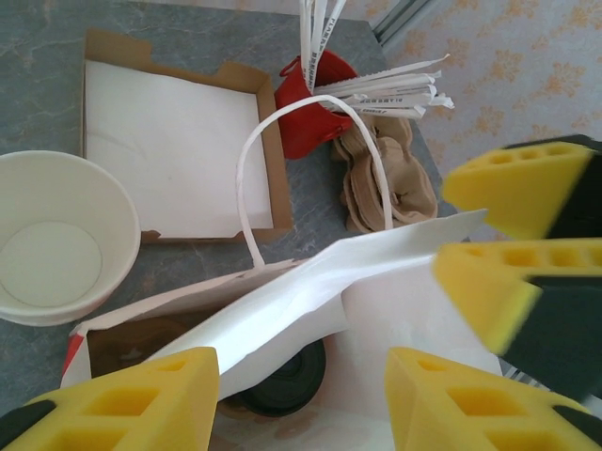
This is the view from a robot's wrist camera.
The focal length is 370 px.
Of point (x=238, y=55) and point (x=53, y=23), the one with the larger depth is point (x=238, y=55).
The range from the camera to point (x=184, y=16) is 0.497m.
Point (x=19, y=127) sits 0.354m from the camera.
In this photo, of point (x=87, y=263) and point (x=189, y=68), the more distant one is point (x=189, y=68).
